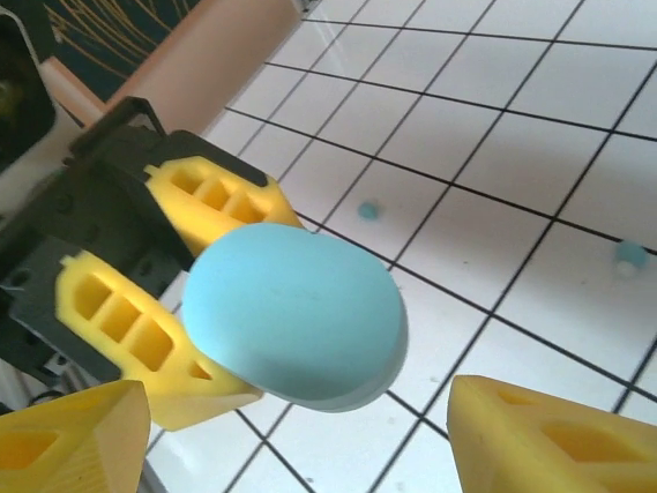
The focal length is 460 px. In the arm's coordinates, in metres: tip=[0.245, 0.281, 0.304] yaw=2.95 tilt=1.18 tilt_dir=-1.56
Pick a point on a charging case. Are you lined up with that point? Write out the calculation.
Charging case: at (293, 310)
Spot straight below the gripper: (310, 411)
Offset right in the picture ≈ 0.000 m
Offset up in the picture ≈ 0.020 m
Picture right, in the arm's axes = (cos(yaw), sin(yaw)) = (cos(2.95), sin(2.95)) = (-0.982, 0.190)
Picture up, in the arm's axes = (-sin(yaw), cos(yaw)) = (-0.190, -0.982)
Move = offset right * picture right + offset up * picture up = 0.000 * (-0.982, 0.190) + 0.020 * (-0.190, -0.982) = (-0.004, -0.020) m
Target = tip + move = (0.245, 0.281) + (-0.004, -0.020) = (0.241, 0.261) m
Distance to move = sqrt((-0.004)^2 + (-0.020)^2) = 0.02040 m
Lined up (within 0.02 m)? 0.02040 >= 0.02, so no
